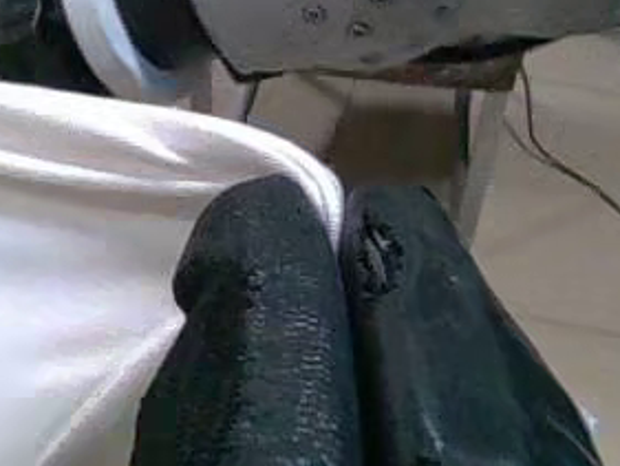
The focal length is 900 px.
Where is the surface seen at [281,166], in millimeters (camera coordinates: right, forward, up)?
(-4, 109, 8)

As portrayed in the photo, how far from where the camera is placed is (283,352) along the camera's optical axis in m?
0.065

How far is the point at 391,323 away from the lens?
7.0cm

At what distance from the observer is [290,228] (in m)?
0.080

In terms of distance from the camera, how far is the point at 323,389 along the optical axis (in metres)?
0.063

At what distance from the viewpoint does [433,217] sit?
86 mm

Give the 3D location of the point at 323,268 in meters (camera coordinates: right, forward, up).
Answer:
(0.001, 0.075, -0.003)

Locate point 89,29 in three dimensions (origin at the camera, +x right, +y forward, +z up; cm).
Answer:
(-5.6, 22.1, 5.2)

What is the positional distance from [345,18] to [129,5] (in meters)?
0.058

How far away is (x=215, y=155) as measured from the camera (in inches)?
4.61

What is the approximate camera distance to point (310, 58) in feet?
0.747

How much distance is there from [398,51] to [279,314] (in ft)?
0.521

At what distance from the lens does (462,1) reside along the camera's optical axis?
20.2cm

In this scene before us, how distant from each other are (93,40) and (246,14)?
0.131ft

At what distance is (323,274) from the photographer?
0.074m
